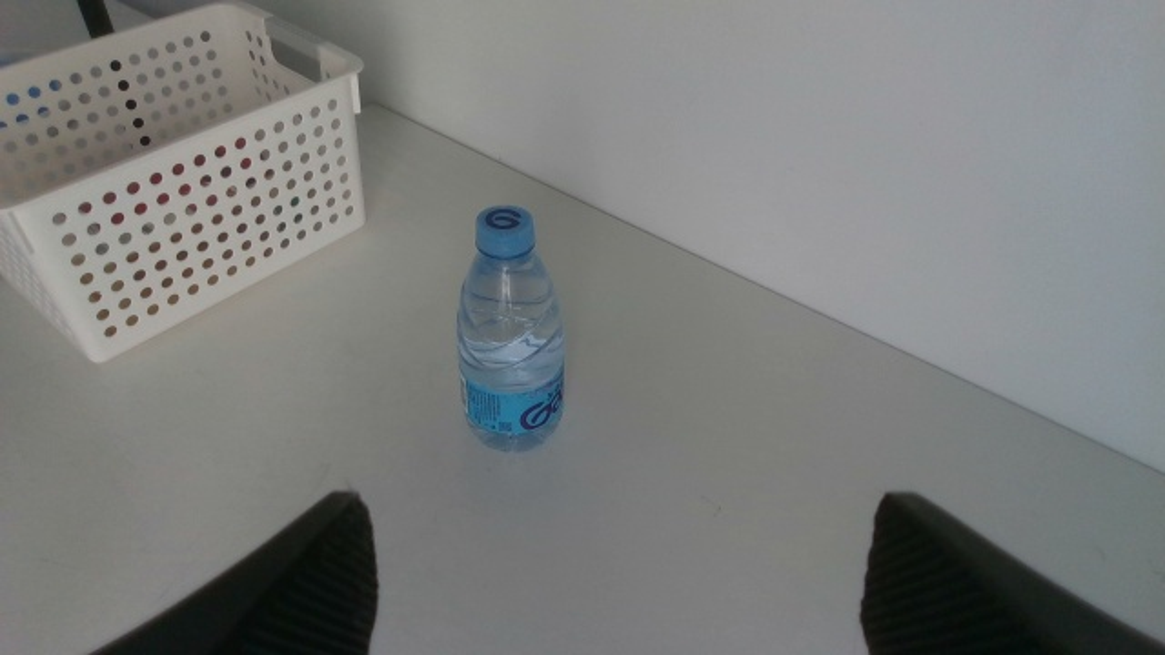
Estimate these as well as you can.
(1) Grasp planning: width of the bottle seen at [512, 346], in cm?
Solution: Probably around 6.1 cm.
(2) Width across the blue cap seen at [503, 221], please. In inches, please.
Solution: Approximately 1.2 in.
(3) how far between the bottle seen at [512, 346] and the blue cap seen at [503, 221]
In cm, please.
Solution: They're about 7.2 cm apart.
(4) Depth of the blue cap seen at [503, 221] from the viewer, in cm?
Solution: Maybe 45.1 cm.
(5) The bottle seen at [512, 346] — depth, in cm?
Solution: Approximately 47.1 cm.
